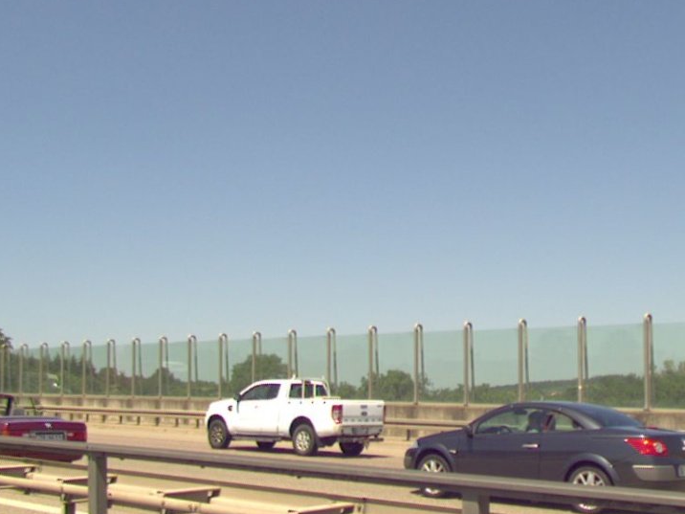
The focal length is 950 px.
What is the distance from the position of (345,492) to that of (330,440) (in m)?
7.77

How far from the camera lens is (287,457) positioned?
2273 cm

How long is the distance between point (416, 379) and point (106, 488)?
2387 centimetres

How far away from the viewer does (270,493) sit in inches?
535

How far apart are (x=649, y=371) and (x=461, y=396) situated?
6.13m

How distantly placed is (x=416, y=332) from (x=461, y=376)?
235cm

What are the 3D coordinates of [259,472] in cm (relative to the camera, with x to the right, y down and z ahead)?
(-153, 387, 1745)

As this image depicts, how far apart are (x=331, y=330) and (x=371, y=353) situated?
2111 mm

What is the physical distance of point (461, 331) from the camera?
94.9ft

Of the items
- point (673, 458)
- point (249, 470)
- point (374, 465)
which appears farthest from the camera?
point (374, 465)

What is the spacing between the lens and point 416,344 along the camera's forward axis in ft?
99.5

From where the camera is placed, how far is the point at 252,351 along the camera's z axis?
35726mm

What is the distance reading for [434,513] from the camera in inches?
439

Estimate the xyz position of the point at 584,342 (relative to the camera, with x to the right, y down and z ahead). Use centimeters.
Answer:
(670, 230, 2606)

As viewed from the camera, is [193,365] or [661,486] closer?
[661,486]

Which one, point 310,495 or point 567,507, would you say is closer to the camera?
point 567,507

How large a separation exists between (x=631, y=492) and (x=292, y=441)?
483 inches

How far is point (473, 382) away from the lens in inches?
1141

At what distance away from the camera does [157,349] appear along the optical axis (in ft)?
131

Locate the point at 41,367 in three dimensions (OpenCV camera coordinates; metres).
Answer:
(-14.62, 5.28, 47.03)

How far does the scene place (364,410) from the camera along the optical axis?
20.9 m

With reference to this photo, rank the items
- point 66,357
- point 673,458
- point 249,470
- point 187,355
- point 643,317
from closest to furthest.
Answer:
point 673,458 → point 249,470 → point 643,317 → point 187,355 → point 66,357

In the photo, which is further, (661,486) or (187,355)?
(187,355)
